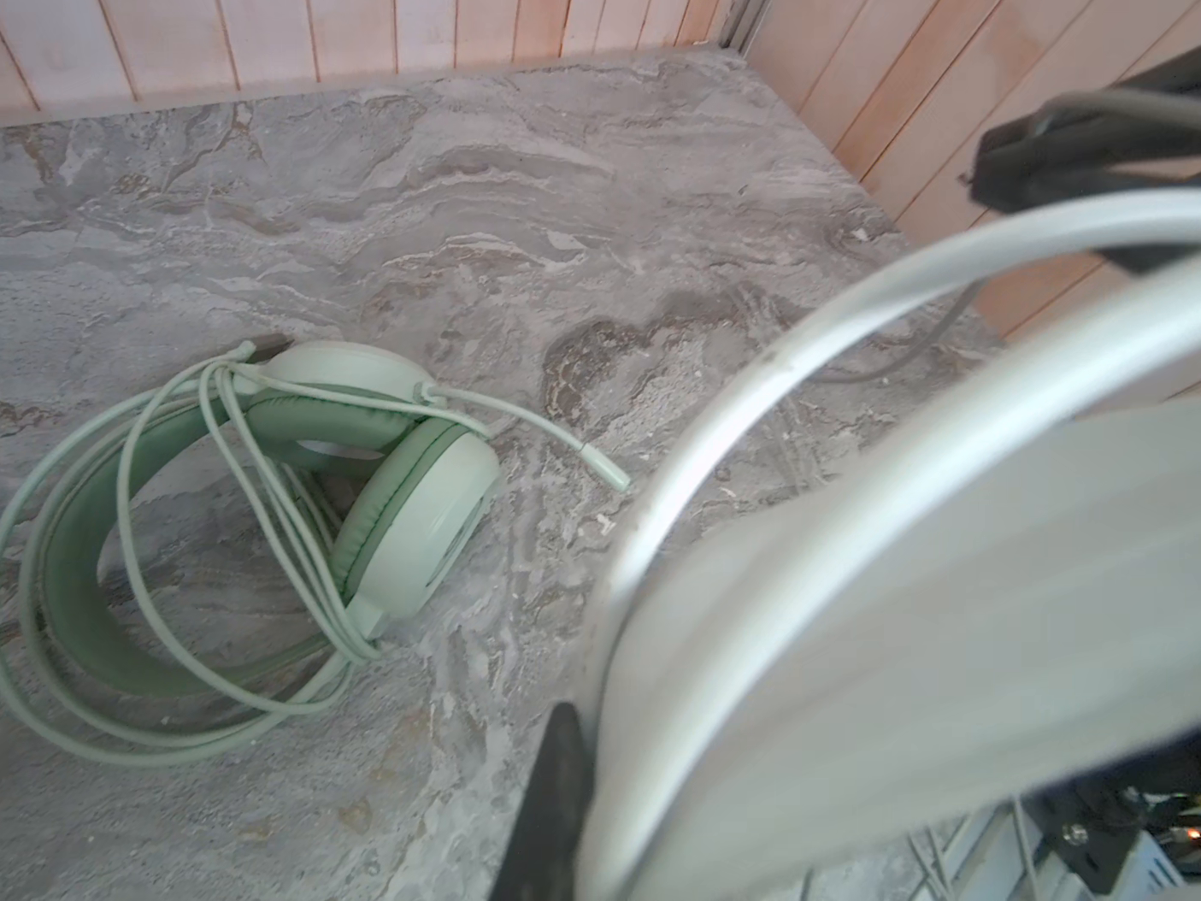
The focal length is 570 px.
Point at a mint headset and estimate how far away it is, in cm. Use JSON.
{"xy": [339, 411], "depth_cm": 27.8}
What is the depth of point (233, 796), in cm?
27.4
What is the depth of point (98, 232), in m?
0.391
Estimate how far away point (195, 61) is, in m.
0.485
